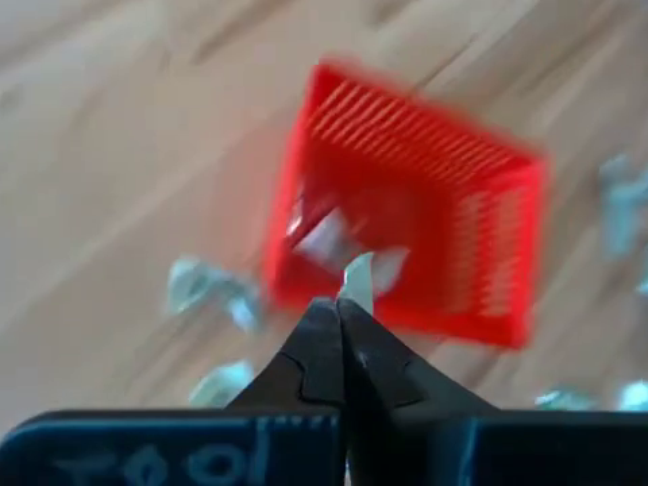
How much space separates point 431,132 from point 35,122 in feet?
0.645

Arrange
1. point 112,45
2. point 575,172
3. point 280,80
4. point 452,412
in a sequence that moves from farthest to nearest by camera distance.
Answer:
1. point 575,172
2. point 280,80
3. point 112,45
4. point 452,412

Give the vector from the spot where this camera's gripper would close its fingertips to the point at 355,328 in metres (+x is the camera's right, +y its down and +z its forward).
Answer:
(0.002, -0.003, -0.021)

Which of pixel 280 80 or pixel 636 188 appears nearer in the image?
pixel 280 80

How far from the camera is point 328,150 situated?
0.832 feet

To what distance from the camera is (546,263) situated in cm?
33.7

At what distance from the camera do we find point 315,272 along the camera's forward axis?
0.244 meters

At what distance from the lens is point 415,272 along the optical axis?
10.88 inches

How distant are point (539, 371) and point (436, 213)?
0.145 meters

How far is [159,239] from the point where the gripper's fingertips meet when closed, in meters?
0.134

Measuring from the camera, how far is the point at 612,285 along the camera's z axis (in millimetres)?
372

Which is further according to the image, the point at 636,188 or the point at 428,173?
the point at 636,188

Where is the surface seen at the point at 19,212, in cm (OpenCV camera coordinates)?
(-13.4, -1.3, 18.4)

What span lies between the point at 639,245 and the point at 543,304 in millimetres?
133

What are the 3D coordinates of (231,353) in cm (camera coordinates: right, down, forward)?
(-4.8, 5.7, 22.3)

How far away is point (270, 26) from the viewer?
0.247m

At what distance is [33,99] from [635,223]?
45.3 cm

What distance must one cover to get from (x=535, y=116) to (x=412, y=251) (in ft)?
0.535

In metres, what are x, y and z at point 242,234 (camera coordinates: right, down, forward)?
(-0.044, -0.005, 0.230)

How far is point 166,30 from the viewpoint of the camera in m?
0.220

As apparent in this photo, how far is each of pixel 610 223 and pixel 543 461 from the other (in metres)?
0.406

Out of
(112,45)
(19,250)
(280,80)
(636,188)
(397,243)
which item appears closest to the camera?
(19,250)

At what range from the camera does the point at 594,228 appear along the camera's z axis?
366 mm

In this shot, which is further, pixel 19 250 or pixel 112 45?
pixel 112 45

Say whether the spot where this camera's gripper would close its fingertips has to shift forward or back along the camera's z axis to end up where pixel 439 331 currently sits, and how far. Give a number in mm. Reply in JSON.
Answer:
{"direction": "forward", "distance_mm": 119}

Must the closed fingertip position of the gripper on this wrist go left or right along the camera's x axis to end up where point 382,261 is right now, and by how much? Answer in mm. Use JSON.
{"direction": "right", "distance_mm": 31}

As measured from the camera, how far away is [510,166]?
0.265 metres
